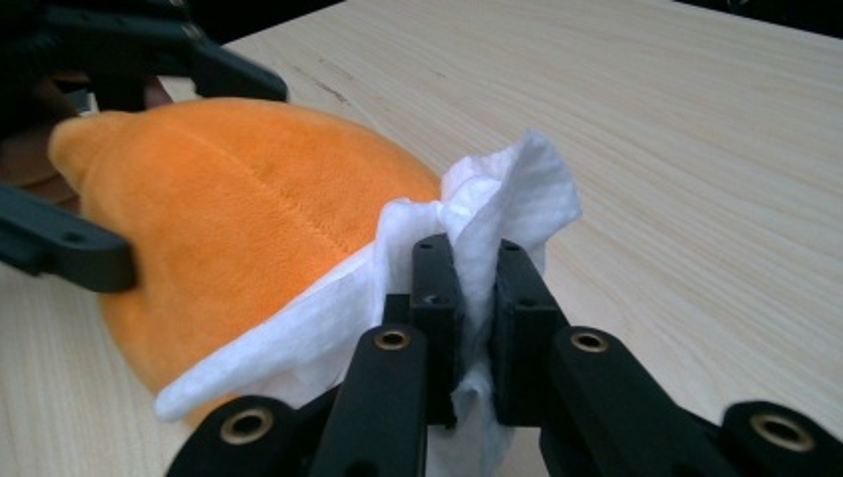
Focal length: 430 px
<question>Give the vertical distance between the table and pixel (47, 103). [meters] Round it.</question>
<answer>0.11m.</answer>
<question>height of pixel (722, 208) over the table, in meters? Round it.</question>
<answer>0.00m.</answer>
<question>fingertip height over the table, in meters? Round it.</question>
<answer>0.09m.</answer>
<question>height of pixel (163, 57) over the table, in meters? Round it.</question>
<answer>0.11m.</answer>
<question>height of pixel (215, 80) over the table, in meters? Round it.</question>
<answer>0.10m.</answer>
